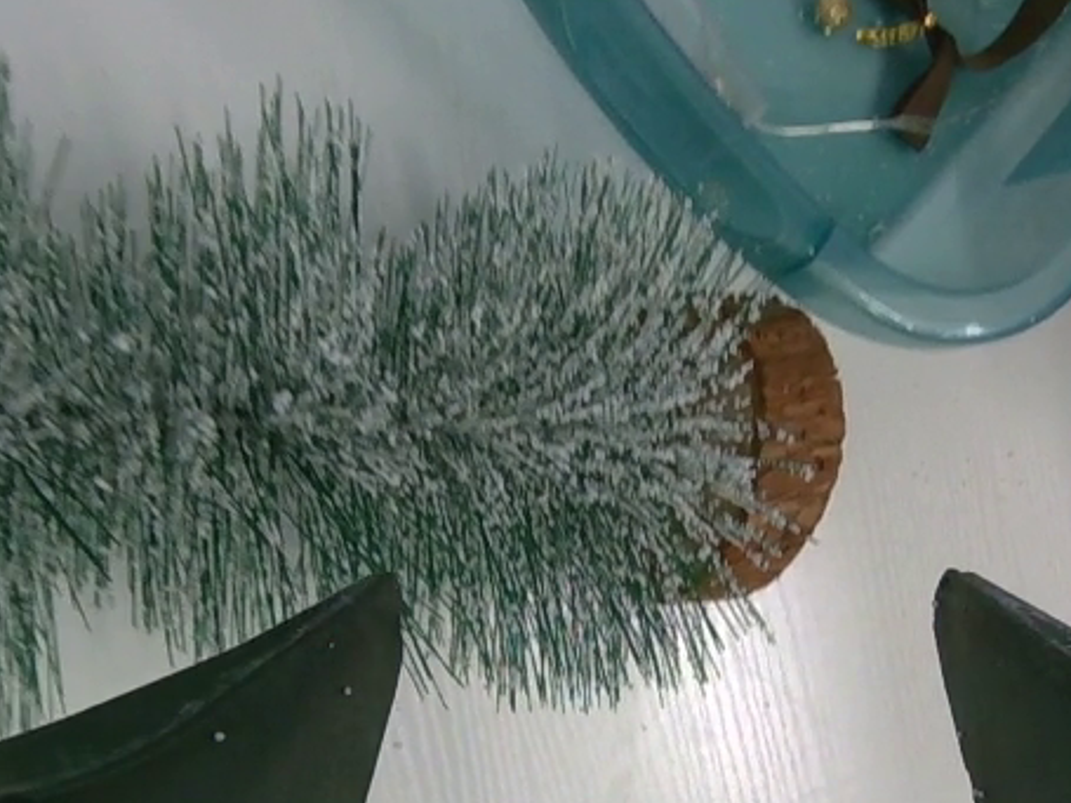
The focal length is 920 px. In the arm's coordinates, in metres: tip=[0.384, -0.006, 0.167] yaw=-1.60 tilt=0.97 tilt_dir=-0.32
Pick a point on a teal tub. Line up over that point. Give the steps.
Teal tub: at (693, 125)
Spot straight below the gripper: (541, 569)
Offset right in the picture: about 0.041 m
Offset up in the picture: about 0.114 m
Picture right, in the arm's axes = (cos(yaw), sin(yaw)) = (cos(-1.60), sin(-1.60)) = (-0.029, -1.000)
Picture up, in the arm's axes = (-sin(yaw), cos(yaw)) = (1.000, -0.029)
Move = offset right * picture right + offset up * picture up = 0.041 * (-0.029, -1.000) + 0.114 * (1.000, -0.029) = (0.113, -0.044) m
New position = tip + move = (0.384, -0.006) + (0.113, -0.044) = (0.497, -0.050) m
Length of the move = sqrt(0.113^2 + (-0.044)^2) = 0.121 m
Lined up already (within 0.02 m)? 0.121 >= 0.02, so no
